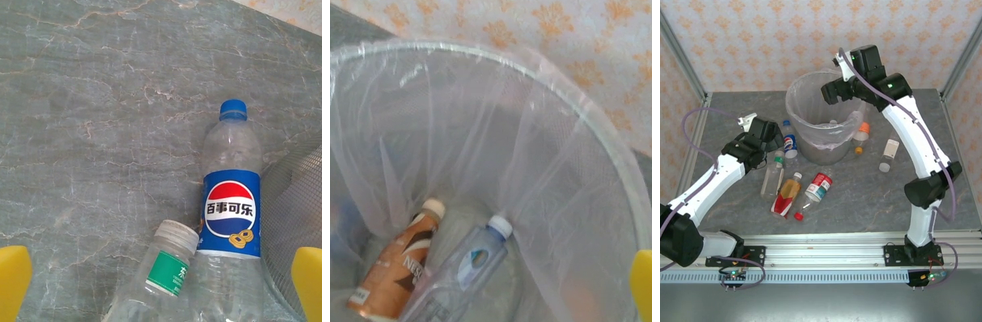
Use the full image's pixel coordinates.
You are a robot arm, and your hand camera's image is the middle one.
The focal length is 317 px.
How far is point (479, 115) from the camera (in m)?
0.276
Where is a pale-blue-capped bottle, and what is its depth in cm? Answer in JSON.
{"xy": [454, 278], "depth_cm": 38.5}
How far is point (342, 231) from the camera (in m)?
0.322
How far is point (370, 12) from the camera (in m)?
0.621
